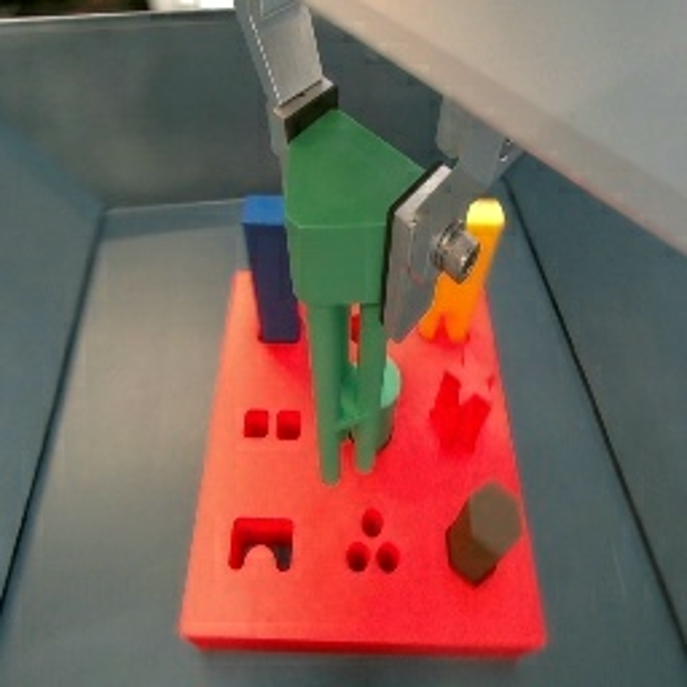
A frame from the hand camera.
Can you estimate how long the small dark block is? A rough figure will do. Reply in plain English.
=> The maximum extent of the small dark block is roughly 5 centimeters.
Work out how far the small dark block is from the camera's viewpoint. A rough figure will do. Reply in plain English.
=> The range from the camera to the small dark block is 24 centimeters.
